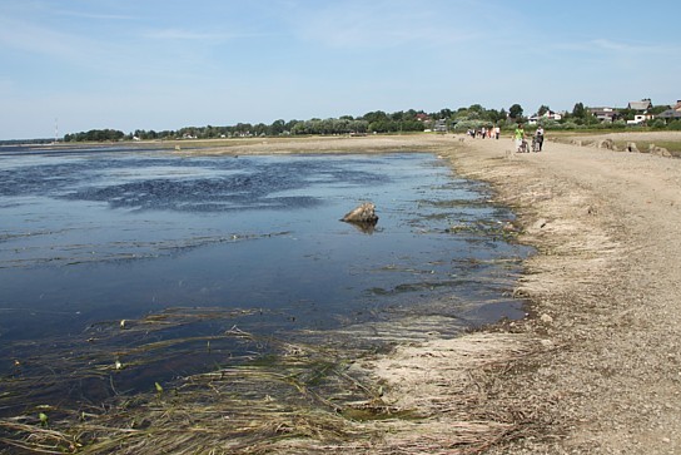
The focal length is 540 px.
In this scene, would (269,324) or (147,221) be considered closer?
(269,324)

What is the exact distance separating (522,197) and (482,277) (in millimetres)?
13187

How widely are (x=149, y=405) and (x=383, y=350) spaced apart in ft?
11.1

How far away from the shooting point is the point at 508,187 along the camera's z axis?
28452mm

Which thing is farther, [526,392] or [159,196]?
[159,196]

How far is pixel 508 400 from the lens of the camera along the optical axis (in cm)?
630

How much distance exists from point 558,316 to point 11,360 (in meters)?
8.90

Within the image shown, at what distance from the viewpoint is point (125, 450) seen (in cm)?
591

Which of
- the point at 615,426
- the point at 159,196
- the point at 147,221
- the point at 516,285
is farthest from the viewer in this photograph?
the point at 159,196

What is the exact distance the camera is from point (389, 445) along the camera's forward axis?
18.4 ft

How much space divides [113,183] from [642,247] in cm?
3771

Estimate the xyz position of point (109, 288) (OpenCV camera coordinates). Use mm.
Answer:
(-5383, 1421, 12781)

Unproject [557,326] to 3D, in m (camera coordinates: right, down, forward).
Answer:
(3.47, 1.57, 8.59)

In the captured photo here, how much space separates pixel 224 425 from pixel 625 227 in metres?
12.8

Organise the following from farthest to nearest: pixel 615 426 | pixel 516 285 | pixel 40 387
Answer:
pixel 516 285 > pixel 40 387 > pixel 615 426

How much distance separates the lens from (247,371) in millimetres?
7772

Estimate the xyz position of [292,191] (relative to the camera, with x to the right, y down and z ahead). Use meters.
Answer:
(-2.92, -2.23, 32.89)

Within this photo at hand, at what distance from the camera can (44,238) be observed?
19.2 meters

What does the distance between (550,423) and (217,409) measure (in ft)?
12.6

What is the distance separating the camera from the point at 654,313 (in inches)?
331

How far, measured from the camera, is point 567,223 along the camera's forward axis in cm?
1672

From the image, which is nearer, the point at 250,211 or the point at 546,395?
the point at 546,395

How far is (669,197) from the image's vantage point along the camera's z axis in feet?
60.4
